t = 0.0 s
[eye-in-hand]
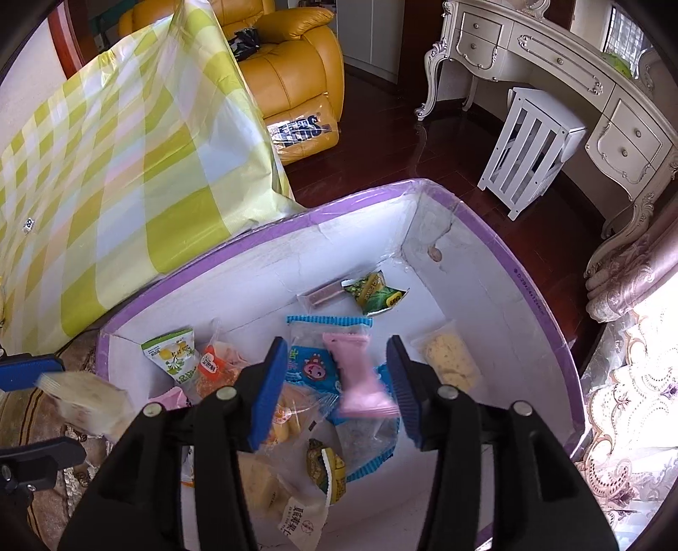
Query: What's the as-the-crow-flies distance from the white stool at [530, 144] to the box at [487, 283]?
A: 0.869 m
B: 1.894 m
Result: A
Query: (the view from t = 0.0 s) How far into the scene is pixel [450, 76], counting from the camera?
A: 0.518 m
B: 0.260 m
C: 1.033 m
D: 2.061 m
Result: C
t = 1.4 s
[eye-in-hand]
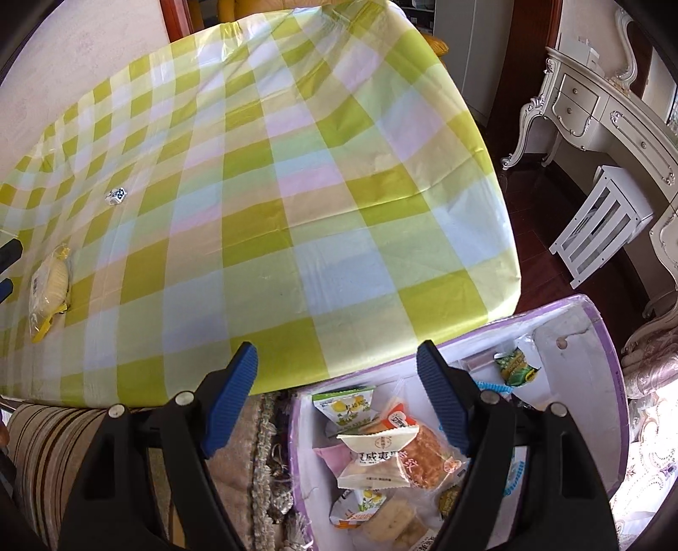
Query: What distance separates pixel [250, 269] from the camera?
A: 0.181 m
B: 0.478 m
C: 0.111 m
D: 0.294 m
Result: A
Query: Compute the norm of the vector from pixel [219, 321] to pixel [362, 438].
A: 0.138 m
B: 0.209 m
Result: A
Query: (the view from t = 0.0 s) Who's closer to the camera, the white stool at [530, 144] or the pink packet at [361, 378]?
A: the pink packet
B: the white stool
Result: A
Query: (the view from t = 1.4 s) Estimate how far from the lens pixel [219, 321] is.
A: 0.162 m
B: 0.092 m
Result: A
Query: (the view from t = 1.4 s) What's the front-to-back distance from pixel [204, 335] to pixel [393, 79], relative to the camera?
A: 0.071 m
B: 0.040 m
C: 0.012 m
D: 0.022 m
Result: B
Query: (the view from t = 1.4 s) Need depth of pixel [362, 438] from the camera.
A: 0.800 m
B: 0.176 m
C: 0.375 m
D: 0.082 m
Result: B
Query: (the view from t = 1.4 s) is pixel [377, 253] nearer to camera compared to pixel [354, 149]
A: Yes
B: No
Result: A
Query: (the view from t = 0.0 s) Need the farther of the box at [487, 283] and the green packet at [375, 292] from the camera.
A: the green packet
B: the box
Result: A
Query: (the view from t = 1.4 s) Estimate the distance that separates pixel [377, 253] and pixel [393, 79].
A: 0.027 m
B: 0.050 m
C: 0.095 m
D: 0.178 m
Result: D
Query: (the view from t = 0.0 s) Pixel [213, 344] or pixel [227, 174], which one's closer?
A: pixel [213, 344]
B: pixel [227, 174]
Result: B
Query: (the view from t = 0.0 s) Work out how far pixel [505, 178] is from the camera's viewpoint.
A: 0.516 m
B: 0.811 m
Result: B
